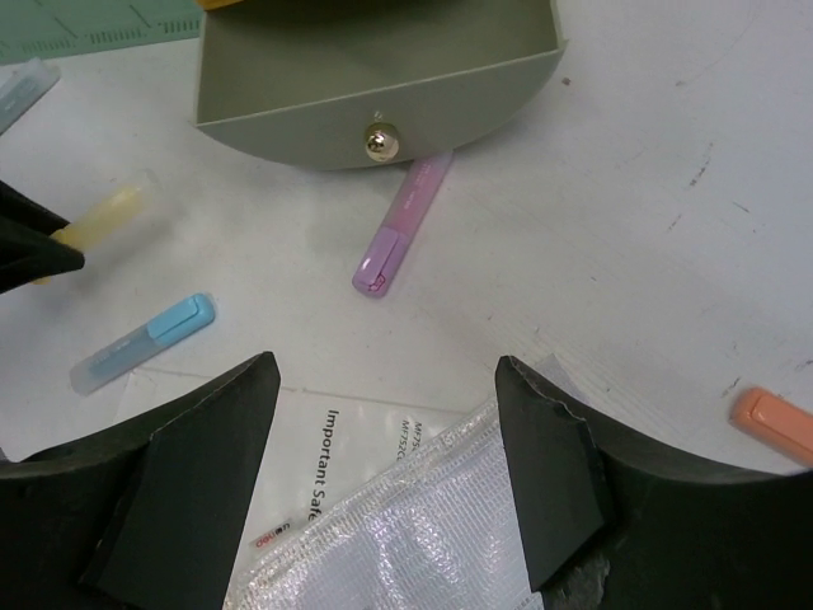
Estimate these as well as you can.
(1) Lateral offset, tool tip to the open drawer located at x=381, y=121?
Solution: Left: 1.0 centimeters.
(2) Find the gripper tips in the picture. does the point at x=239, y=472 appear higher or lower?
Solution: Lower.
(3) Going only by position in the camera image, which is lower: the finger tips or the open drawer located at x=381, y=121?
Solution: The finger tips.
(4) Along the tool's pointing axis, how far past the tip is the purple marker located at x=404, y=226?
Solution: 17.4 centimeters.
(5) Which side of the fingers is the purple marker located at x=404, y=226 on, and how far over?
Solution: Right: 0.4 centimeters.
